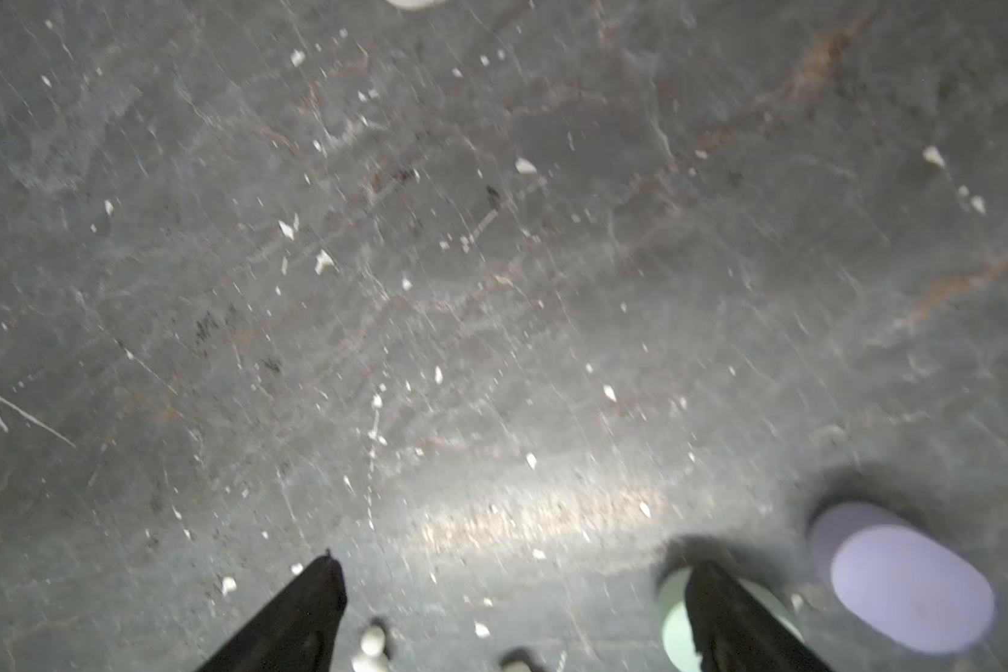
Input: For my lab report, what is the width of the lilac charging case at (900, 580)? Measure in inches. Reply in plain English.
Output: In reality, the lilac charging case at (900, 580) is 1.6 inches wide.
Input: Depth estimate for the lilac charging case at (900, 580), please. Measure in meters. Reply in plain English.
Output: In camera coordinates, the lilac charging case at (900, 580) has a depth of 0.159 meters.
